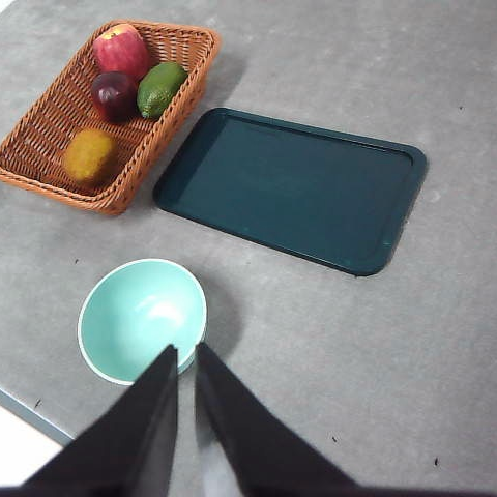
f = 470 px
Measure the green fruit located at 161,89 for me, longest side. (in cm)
7.7 centimeters

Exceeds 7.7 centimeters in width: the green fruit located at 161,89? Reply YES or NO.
NO

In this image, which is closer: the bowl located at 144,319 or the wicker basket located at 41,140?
The bowl

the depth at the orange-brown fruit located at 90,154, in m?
0.541 meters

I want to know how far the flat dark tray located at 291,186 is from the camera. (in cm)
51.2 centimeters

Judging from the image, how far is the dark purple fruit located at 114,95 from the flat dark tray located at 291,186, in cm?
24.5 centimeters

